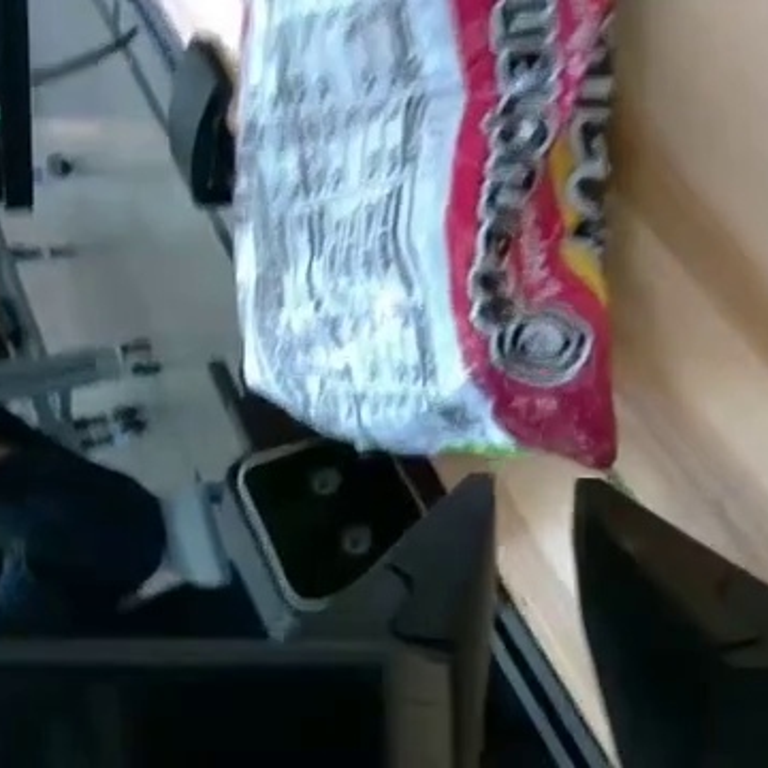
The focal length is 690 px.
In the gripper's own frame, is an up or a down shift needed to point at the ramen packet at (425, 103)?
up
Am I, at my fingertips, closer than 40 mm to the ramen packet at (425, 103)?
no
